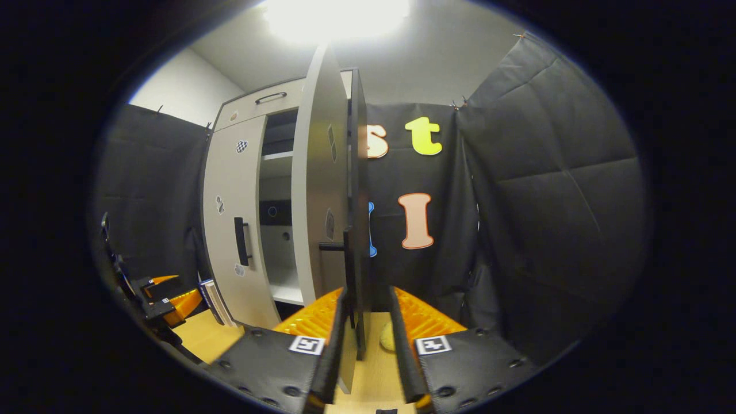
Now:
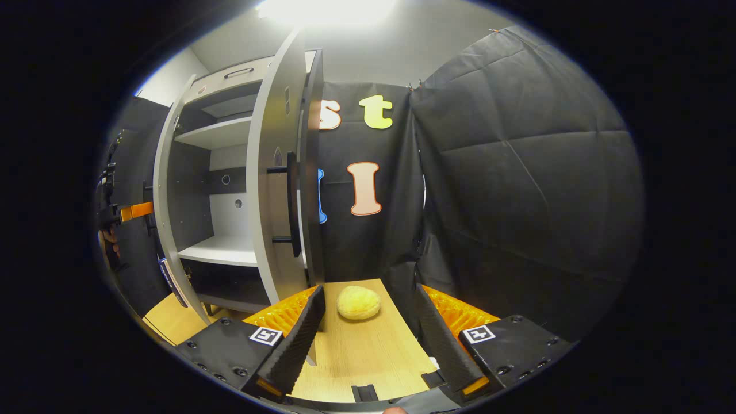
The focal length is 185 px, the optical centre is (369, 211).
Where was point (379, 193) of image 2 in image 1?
[431, 225]
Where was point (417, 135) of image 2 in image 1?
[468, 162]
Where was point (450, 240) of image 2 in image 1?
[503, 275]
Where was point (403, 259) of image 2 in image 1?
[452, 290]
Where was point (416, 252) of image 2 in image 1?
[466, 284]
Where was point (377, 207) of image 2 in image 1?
[429, 240]
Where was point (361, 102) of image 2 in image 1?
[407, 126]
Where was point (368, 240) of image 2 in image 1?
[418, 273]
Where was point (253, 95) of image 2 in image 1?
[292, 124]
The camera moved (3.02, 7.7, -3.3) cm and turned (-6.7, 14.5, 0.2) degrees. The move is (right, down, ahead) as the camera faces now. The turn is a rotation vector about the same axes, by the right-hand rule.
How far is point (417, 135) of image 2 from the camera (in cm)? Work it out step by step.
In image 1: (468, 162)
Lens distortion: too large to triangulate
Depth: about 95.9 cm
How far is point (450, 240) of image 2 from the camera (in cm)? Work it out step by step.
In image 1: (503, 275)
Lens distortion: too large to triangulate
Depth: about 78.0 cm
